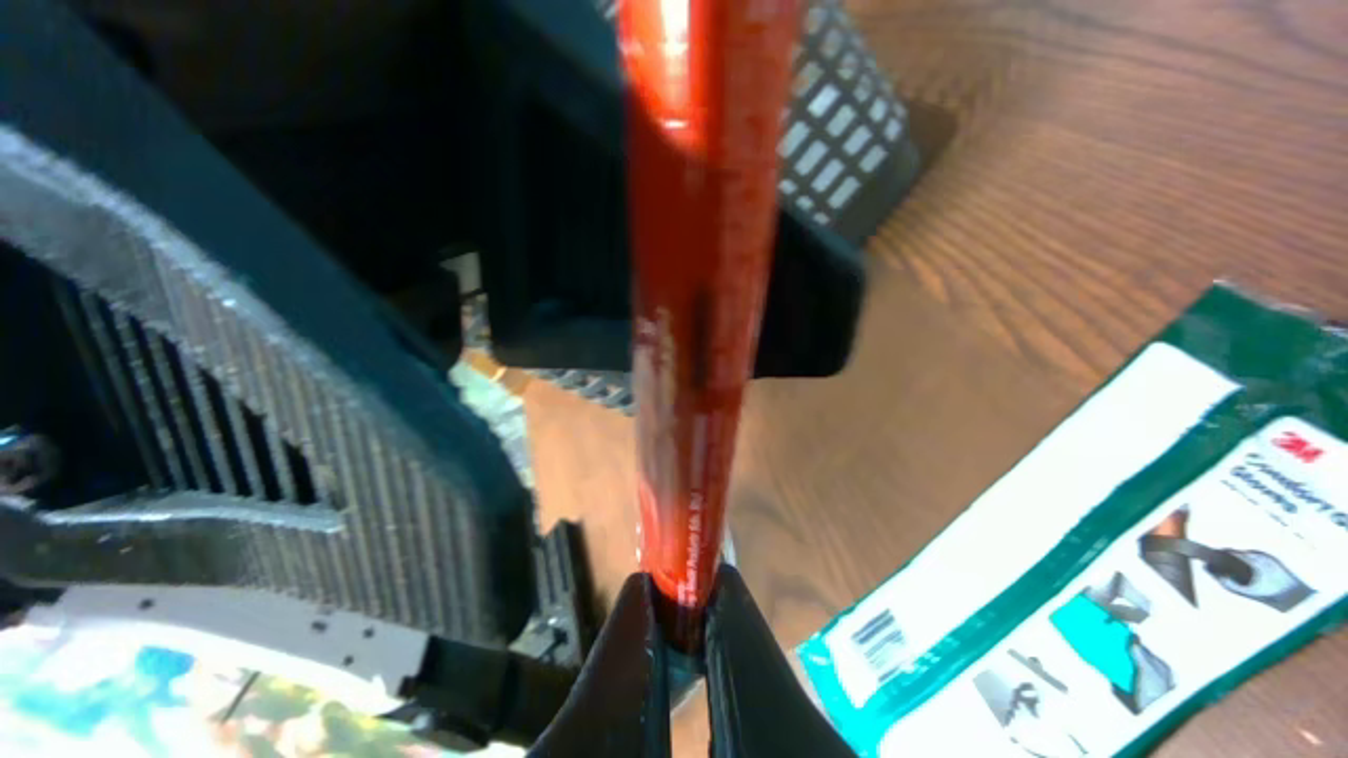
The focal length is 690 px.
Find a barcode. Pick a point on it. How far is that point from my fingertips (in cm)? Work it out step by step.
Where the fingertips would meet: pixel (666, 626), depth ≈ 9.5 cm
Barcode: pixel (877, 639), depth ≈ 37.3 cm
Ahead = object depth − fingertip depth = 37.3 − 9.5 = 27.8 cm
Right of the fingertips ≈ 11.5 cm
Down from the fingertips ≈ 10.9 cm
Straight-line distance = √(ahead² + right² + down²) = √(27.8² + 11.5² + 10.9²) = 32.0 cm
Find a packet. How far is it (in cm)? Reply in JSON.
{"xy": [1134, 575], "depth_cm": 29.2}
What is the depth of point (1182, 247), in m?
0.37
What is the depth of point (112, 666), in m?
1.14
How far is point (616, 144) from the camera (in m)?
0.09
